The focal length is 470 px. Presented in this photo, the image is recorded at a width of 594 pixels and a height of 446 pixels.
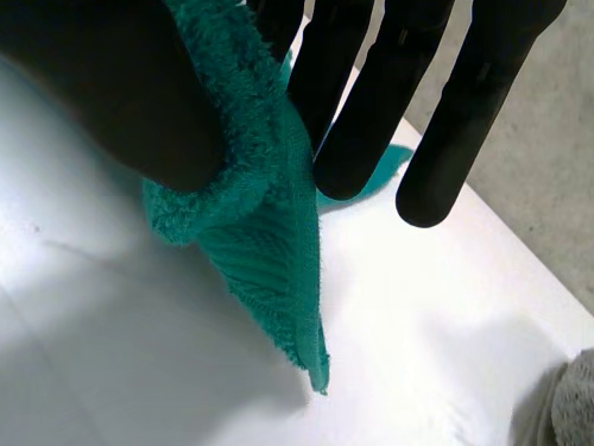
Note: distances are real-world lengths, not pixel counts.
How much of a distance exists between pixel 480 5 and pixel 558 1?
0.053 feet

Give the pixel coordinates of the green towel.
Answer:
[261, 205]

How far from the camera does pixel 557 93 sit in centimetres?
52.9

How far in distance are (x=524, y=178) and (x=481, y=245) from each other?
0.476 ft

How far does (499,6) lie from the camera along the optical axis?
0.106m

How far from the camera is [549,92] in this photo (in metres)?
0.533

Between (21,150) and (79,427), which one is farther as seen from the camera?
(21,150)

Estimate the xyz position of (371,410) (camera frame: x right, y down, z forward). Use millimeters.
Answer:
(36, 91, 229)

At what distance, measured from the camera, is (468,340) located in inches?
13.07

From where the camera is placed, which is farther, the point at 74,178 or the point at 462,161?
the point at 74,178

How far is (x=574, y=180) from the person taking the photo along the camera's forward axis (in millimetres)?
543

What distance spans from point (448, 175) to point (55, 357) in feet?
0.450

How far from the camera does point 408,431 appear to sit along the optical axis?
23.6cm

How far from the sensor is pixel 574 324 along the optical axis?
0.505 metres

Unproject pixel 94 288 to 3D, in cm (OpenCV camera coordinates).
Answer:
(-7.8, 2.5, 17.8)

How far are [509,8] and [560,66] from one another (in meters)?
0.499

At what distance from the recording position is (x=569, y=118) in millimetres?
530

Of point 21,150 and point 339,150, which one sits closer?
point 339,150
